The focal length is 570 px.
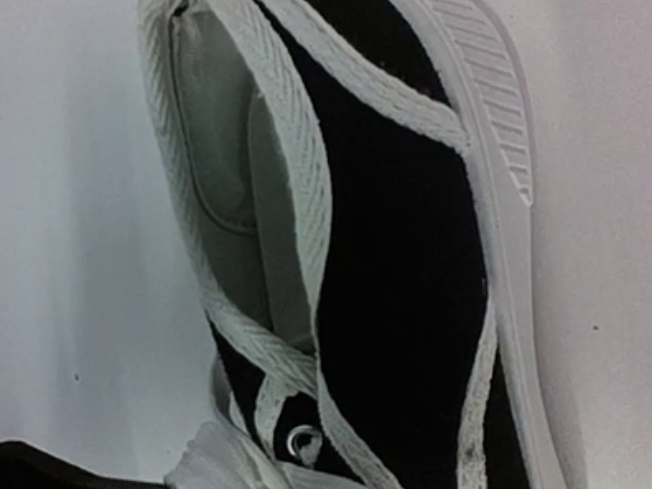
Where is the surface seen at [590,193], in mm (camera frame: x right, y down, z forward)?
(67, -13, 134)

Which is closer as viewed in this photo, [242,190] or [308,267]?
[308,267]

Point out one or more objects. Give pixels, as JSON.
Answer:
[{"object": "sole", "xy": [516, 287]}]

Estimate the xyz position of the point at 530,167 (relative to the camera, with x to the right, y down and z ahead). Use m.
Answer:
(0.054, -0.021, 0.143)

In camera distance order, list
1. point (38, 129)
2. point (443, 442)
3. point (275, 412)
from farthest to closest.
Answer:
point (38, 129)
point (275, 412)
point (443, 442)

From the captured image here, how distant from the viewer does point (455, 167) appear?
0.345 ft

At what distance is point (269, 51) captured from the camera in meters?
0.091

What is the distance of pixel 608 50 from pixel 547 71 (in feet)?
0.059

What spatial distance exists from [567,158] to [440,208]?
57mm

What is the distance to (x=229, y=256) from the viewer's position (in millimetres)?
126

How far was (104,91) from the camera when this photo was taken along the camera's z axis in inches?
11.01

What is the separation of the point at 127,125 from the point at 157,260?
7.2cm

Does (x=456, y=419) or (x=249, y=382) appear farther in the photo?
(x=249, y=382)

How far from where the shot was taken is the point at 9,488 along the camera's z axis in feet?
0.383

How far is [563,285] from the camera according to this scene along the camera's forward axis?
138 millimetres

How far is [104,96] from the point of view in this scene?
0.918 ft

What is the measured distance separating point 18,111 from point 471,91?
0.360 metres

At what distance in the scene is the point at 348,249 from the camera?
97 mm
